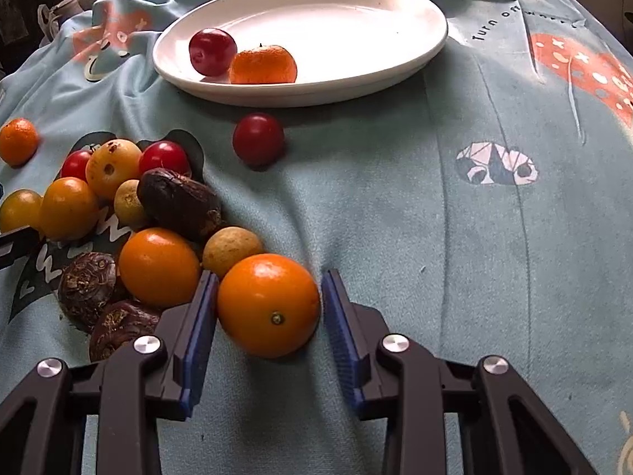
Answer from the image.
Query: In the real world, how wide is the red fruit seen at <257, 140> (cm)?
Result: ~2.9 centimeters
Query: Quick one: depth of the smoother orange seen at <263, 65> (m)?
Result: ~0.204 meters
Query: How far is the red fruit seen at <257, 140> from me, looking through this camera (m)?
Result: ~0.186 meters
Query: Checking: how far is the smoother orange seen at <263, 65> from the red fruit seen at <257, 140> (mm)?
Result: ~55 millimeters
